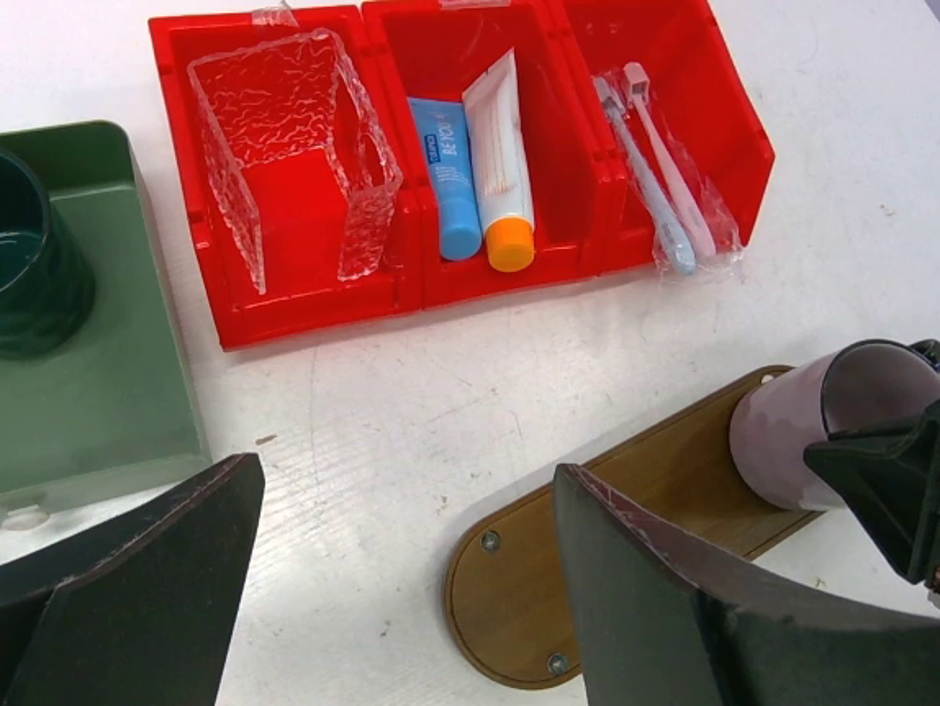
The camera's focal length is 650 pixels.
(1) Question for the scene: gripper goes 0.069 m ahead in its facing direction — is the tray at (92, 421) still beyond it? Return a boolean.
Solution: True
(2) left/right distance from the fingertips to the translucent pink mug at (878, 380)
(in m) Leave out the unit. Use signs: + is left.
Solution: -0.263
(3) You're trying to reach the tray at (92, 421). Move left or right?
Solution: left
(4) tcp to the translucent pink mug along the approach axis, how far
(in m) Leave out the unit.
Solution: 0.163
